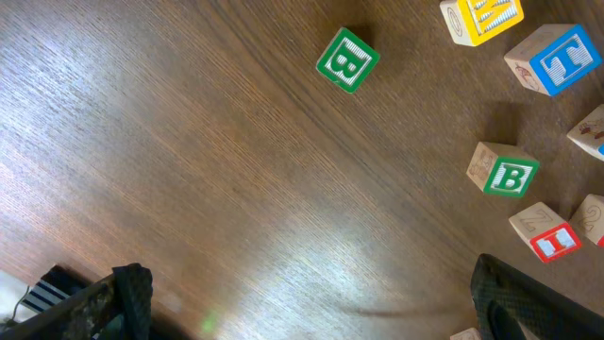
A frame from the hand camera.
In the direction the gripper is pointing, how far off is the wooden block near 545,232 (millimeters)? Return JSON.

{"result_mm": 120}

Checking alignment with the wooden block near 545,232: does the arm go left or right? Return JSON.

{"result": "right"}

